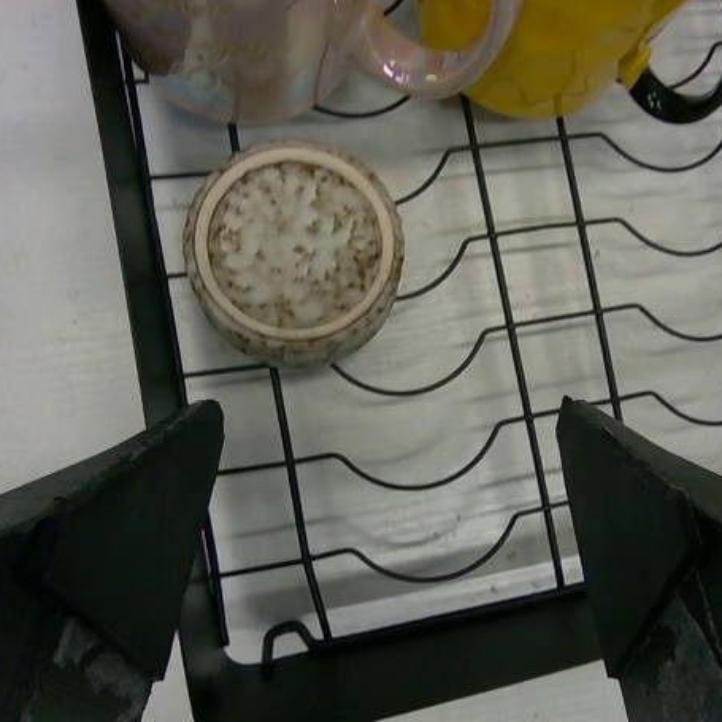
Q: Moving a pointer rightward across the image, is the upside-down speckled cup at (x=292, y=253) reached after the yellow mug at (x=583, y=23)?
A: no
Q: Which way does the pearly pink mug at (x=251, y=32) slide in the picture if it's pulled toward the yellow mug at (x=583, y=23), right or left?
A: right
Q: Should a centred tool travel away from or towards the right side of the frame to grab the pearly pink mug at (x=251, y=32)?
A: away from
